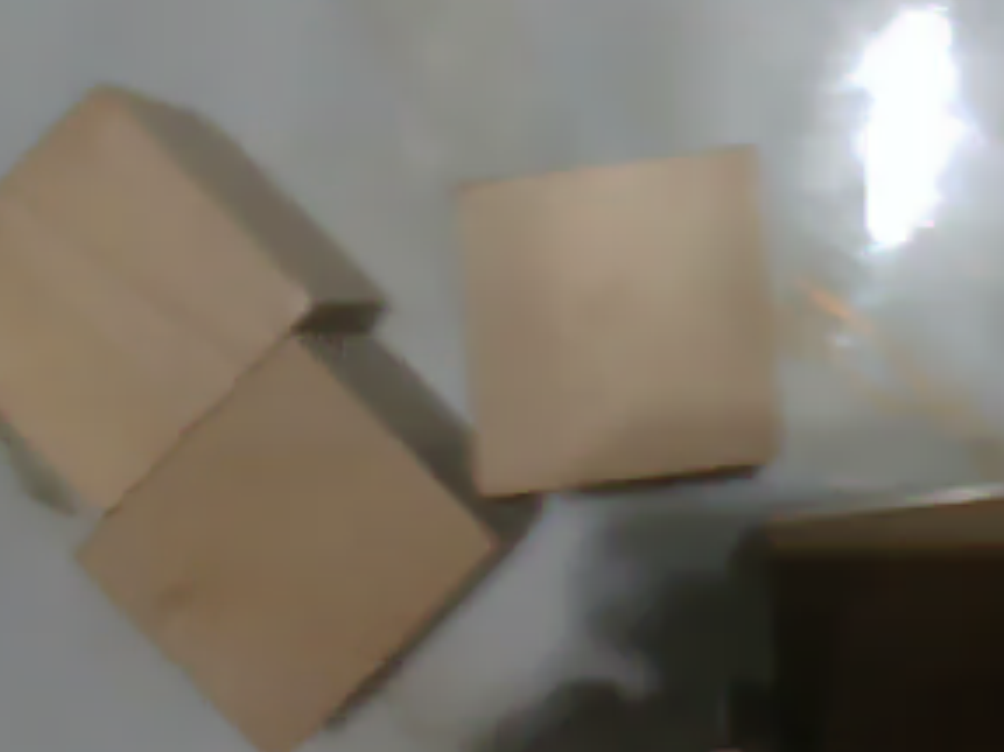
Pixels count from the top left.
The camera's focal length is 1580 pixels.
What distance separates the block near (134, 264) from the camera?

Estimated at 24.9 centimeters.

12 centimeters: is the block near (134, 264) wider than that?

No

